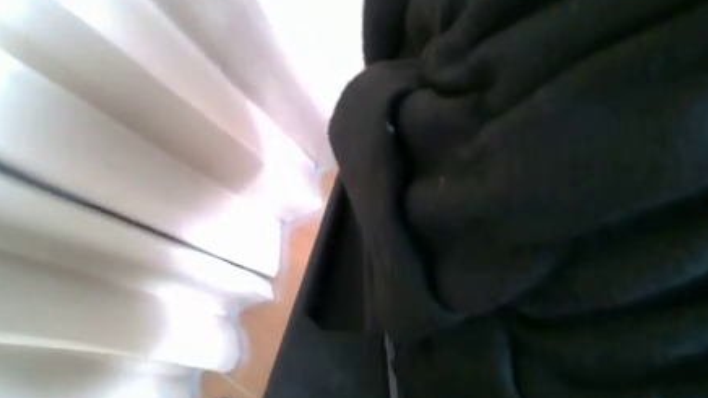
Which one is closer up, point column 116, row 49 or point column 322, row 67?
I'd say point column 116, row 49.
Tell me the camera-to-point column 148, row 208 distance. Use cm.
Roughly 89.5 centimeters.
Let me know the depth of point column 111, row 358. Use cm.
Somewhere near 100.7 centimeters.
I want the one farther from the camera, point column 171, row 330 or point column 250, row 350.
Point column 250, row 350.
